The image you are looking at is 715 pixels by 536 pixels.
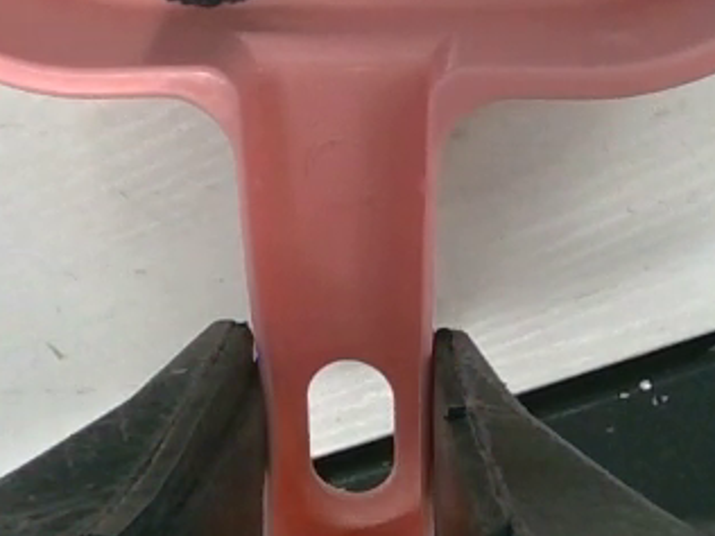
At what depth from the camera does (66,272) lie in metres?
0.18

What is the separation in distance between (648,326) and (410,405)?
0.07 meters

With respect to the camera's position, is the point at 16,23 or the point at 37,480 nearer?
the point at 37,480

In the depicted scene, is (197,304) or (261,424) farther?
(197,304)

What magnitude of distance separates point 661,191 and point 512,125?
0.098ft

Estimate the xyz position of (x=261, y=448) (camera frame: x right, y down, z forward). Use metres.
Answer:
(-0.013, 0.024, 0.131)

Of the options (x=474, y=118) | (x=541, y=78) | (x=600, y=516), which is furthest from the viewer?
(x=474, y=118)

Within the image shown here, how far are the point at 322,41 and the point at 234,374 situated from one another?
0.144 ft

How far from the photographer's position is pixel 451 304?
0.18 meters

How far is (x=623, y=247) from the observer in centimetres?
17.7

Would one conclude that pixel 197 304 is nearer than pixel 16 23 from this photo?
No

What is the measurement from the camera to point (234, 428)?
110mm

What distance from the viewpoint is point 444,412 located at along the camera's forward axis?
0.11 metres

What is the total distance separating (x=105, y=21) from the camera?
0.14 m

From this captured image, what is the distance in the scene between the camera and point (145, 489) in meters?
0.08

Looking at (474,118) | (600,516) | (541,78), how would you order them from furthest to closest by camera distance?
(474,118) → (541,78) → (600,516)

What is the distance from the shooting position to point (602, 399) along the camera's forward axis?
0.19 metres

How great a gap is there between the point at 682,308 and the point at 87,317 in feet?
0.37

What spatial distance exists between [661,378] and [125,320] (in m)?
0.10

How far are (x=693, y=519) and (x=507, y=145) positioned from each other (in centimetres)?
9.6

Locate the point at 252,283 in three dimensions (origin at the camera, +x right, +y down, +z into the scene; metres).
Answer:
(-0.014, 0.002, 0.132)

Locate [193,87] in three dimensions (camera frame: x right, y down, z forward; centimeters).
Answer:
(-2.1, -2.3, 12.4)

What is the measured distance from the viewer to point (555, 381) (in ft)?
0.64
